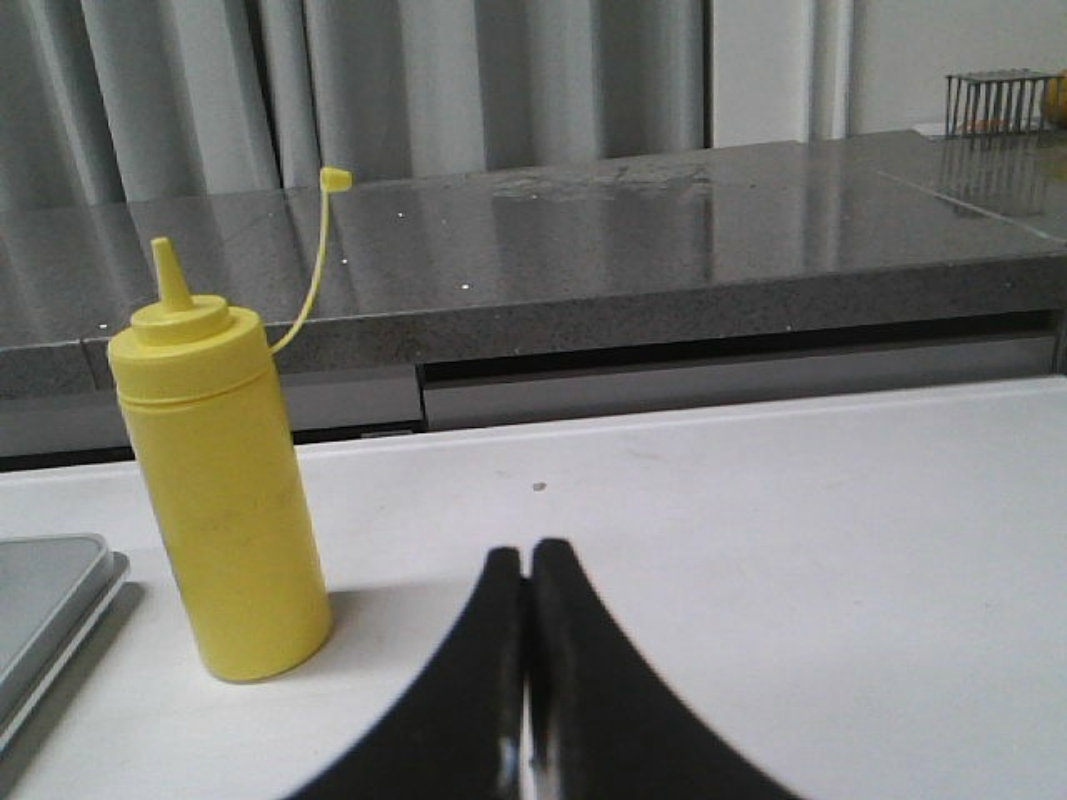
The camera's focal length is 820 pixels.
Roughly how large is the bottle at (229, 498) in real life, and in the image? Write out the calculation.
Physical size ≈ 20.3 cm
Edges: (155, 239), (279, 671)
Size in the image = √((279 - 155)² + (671 - 239)²) = 449 px
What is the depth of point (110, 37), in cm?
107.0
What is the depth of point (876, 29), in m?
1.089
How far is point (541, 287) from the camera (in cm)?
59.5
